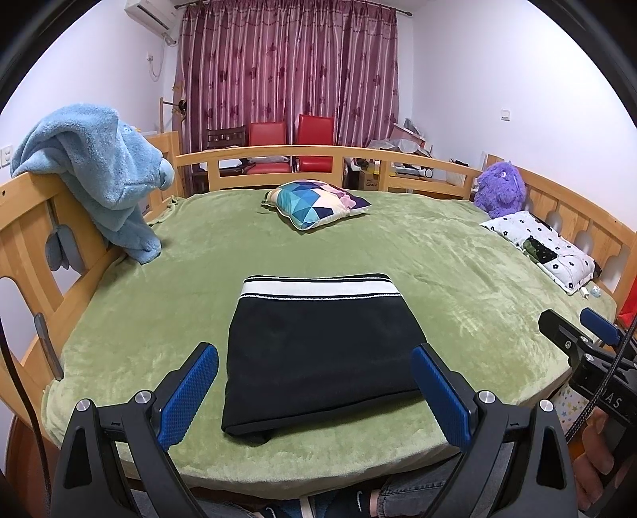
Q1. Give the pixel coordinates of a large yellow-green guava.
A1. No large yellow-green guava in this image

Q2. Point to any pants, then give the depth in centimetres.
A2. (319, 351), 36.1 cm

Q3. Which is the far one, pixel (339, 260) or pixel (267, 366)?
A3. Pixel (339, 260)

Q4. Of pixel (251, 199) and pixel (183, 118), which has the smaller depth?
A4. Pixel (251, 199)

